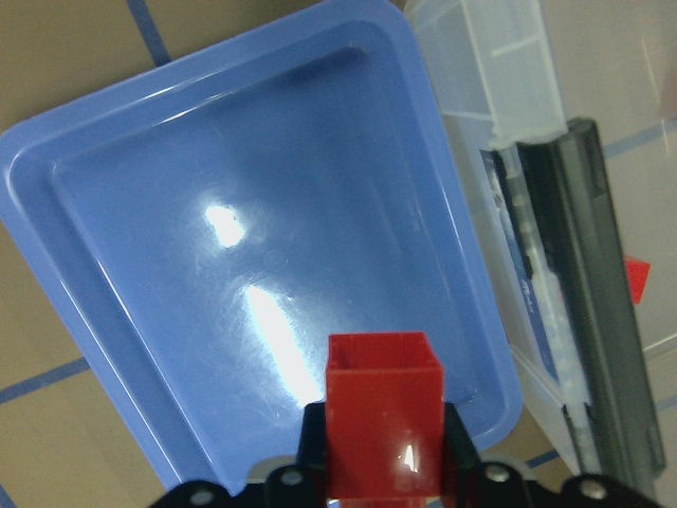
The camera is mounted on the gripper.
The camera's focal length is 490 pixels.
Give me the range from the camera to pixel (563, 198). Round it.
roughly 8in
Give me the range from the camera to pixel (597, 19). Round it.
roughly 14in
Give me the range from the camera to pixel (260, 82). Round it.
roughly 12in
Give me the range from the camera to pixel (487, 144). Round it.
roughly 10in
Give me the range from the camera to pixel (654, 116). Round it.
roughly 15in
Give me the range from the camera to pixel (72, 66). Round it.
roughly 12in
